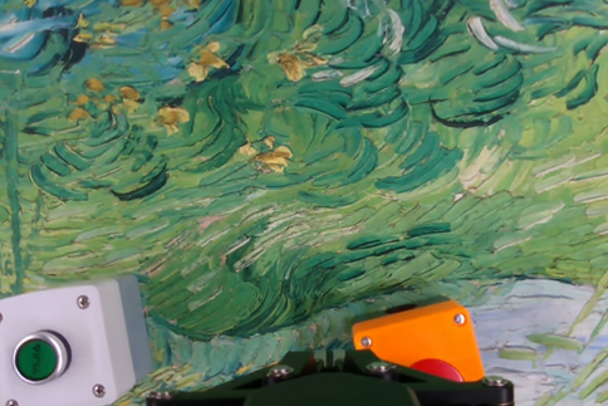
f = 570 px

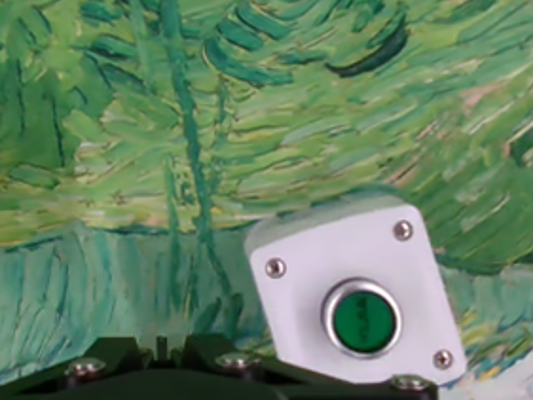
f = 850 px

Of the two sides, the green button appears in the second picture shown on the right.
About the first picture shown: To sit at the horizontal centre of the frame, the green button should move right.
